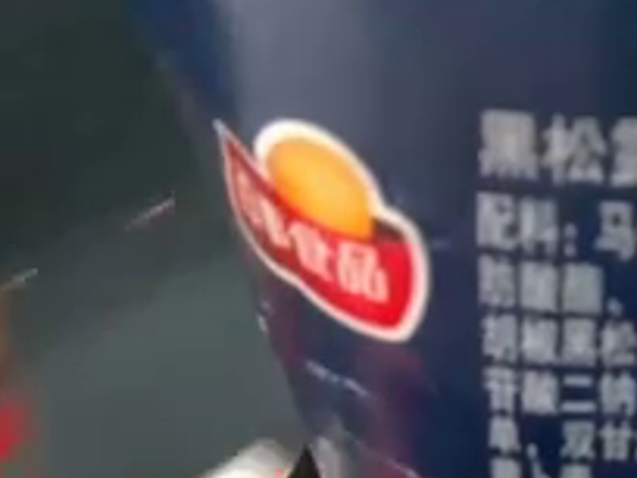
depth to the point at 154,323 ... 56.2cm
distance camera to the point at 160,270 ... 57.5cm
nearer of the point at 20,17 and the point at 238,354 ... The point at 20,17
